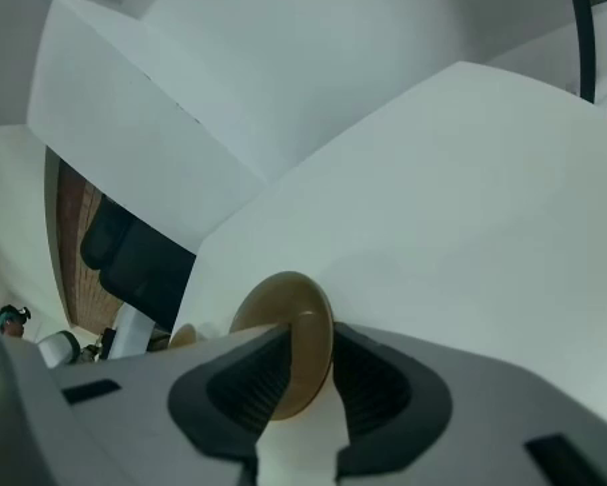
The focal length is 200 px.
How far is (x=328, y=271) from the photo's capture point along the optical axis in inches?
8.59

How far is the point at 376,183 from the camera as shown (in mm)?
237

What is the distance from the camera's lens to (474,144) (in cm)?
16.5

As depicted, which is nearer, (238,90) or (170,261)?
(238,90)

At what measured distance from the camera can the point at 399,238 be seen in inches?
7.16

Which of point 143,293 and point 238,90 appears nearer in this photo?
point 238,90

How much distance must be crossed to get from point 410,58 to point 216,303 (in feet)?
2.21

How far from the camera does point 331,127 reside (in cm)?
45.5

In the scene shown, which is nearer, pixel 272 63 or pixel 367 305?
pixel 367 305

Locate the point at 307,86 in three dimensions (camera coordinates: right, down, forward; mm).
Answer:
(7, -358, 383)

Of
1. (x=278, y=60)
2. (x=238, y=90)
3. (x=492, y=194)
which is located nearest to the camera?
(x=492, y=194)

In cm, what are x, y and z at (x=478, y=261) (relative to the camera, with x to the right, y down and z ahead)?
(13.3, 1.6, 12.5)

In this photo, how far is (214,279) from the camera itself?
1.281 feet

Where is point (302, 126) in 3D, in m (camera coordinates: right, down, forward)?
(-0.004, -0.289, 0.450)

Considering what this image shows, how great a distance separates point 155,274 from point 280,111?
30.35 inches

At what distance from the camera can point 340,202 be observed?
0.26 metres

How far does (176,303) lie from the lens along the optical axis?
779mm

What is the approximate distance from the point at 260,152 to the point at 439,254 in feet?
1.51

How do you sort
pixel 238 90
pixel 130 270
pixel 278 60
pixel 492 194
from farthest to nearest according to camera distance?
pixel 130 270 > pixel 238 90 > pixel 278 60 > pixel 492 194

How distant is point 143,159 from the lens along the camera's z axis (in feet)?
1.26

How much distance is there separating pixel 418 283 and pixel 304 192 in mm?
238

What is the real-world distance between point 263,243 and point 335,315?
0.19 meters

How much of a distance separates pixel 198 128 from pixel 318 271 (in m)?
0.37
